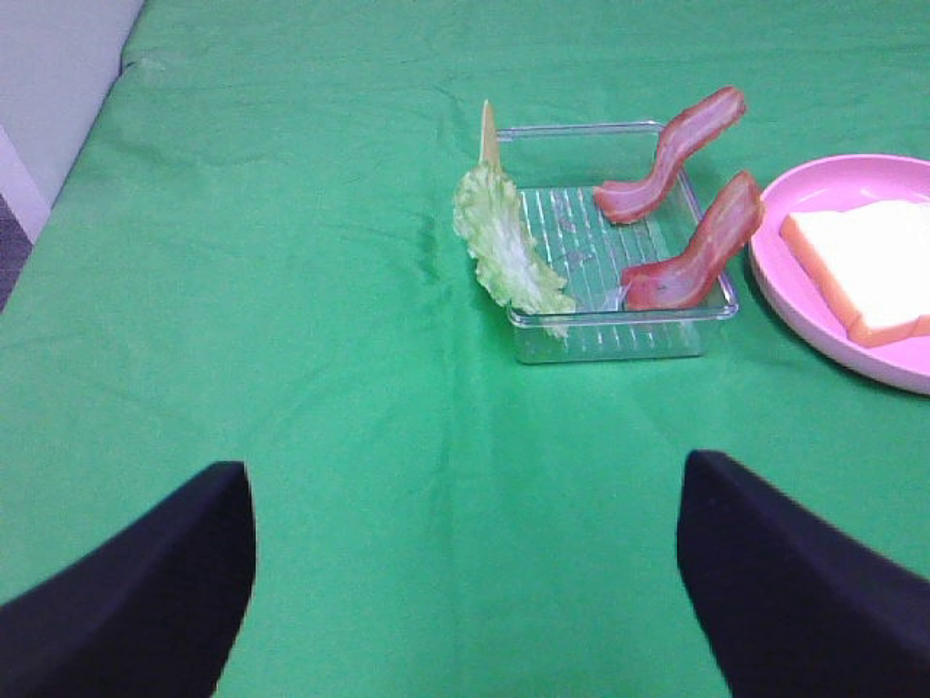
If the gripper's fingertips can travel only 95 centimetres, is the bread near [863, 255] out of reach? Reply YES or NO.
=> NO
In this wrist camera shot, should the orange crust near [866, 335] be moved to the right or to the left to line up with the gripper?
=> left
